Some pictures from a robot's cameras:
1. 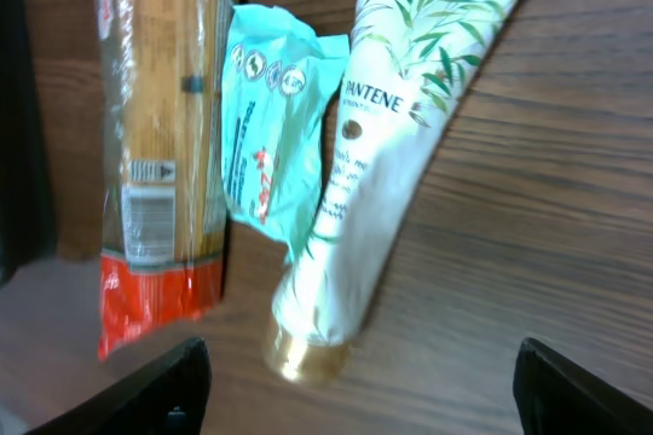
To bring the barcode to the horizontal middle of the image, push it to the right.
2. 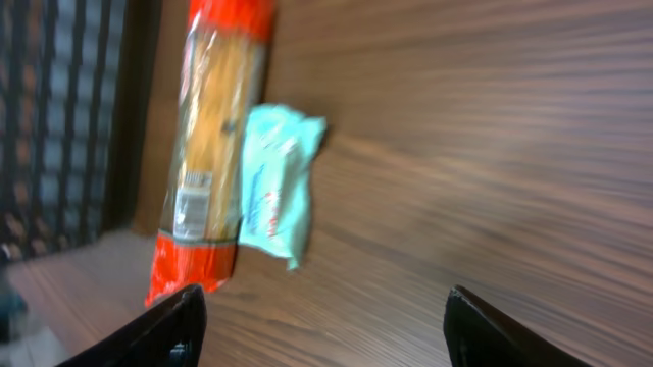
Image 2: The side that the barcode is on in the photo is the left.
